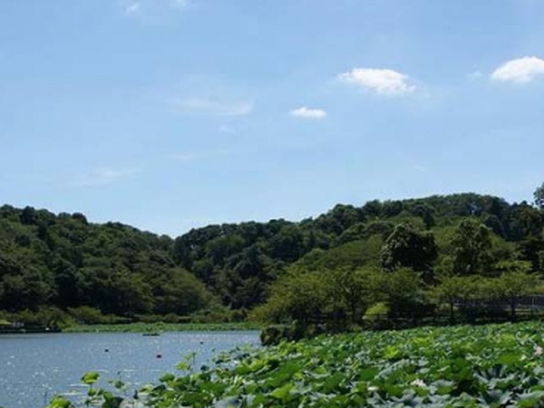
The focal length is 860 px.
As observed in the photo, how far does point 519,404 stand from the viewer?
10942 millimetres

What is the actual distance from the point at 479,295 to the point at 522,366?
42895 mm

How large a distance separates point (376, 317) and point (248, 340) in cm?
1595

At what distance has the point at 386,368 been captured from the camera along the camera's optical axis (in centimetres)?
1468

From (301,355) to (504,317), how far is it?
37261 mm

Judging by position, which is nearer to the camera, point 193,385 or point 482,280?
point 193,385

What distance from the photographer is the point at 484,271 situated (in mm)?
65670

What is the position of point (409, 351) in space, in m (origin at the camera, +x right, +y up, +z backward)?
(2.86, -3.09, -17.95)

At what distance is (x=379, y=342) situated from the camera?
2334cm

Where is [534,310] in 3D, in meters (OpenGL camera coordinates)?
(17.19, -7.00, -56.90)

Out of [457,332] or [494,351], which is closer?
[494,351]

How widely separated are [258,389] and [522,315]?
44305 millimetres

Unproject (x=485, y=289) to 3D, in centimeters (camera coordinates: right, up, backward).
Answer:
(1353, -545, -5491)

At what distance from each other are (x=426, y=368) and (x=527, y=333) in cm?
1075

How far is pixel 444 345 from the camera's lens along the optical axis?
19.9 metres

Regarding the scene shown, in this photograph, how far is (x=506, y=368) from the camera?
1296 cm

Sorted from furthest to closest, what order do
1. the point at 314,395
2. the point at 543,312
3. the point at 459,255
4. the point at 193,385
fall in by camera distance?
the point at 459,255
the point at 543,312
the point at 193,385
the point at 314,395

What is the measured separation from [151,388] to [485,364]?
734 centimetres

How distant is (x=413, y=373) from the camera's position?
1430cm

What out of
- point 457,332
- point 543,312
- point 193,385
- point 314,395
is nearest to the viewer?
point 314,395

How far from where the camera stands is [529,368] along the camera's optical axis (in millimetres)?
13010

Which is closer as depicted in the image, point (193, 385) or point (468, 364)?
point (468, 364)

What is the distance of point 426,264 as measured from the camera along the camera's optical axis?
75998 millimetres
